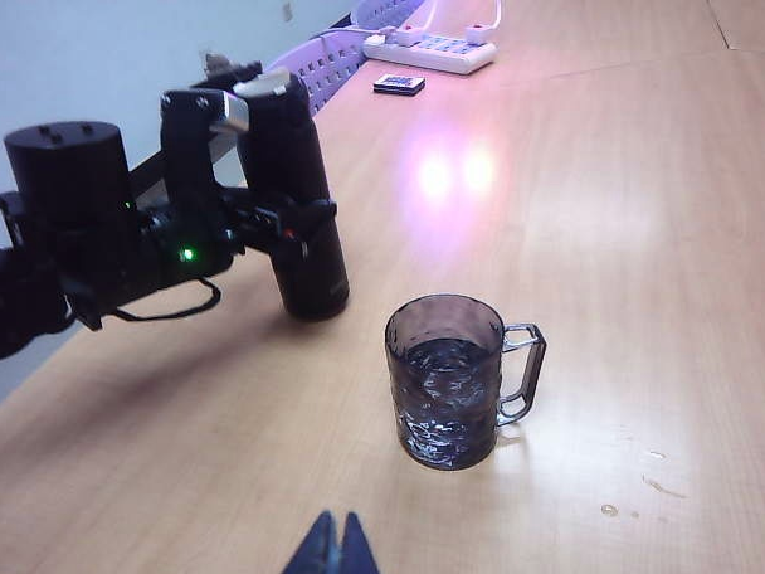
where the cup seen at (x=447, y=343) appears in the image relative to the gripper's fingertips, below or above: above
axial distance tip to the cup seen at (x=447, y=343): 27.9 cm
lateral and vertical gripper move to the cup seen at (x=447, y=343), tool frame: 5.5 cm right / 11.2 cm down
